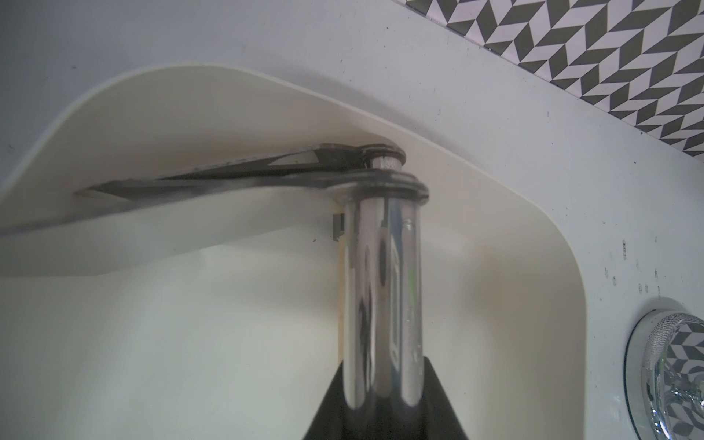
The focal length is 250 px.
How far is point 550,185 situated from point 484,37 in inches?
6.91

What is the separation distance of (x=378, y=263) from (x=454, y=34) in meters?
0.33

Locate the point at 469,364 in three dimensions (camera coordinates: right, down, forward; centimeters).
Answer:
(9.1, 10.8, 20.6)

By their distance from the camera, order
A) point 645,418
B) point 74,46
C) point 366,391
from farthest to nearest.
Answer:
point 645,418
point 74,46
point 366,391

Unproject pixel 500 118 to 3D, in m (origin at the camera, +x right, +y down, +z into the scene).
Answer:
(0.162, -0.117, 0.287)

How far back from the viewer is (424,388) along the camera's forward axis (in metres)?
0.07

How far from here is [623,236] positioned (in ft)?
1.01

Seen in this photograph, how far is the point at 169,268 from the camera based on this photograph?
155mm

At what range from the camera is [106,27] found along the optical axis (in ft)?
0.58

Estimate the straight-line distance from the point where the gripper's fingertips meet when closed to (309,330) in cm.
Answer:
9.0

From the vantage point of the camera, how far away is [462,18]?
26.6 centimetres

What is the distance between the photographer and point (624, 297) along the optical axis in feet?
0.93

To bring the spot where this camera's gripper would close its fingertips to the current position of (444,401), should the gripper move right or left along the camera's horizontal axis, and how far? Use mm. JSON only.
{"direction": "right", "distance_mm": 19}

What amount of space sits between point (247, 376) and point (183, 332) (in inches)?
1.86

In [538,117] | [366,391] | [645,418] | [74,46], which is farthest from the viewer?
[538,117]

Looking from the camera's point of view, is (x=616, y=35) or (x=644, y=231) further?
(x=644, y=231)

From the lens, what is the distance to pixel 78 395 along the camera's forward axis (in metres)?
0.13

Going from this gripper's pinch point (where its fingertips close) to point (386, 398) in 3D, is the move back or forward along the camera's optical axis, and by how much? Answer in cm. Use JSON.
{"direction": "back", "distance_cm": 3.4}

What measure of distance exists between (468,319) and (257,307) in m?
0.17

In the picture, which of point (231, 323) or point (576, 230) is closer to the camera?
point (231, 323)

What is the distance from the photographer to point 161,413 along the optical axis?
0.462 feet

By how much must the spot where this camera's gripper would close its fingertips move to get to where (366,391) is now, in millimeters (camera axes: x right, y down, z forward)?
(-4, -12, -33)

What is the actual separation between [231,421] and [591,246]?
38.5 cm

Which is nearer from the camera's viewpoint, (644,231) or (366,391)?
(366,391)

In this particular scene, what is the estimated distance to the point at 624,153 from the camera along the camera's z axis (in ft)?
1.13

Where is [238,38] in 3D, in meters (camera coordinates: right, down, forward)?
(-0.103, -0.147, 0.206)

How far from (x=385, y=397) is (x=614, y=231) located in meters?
0.39
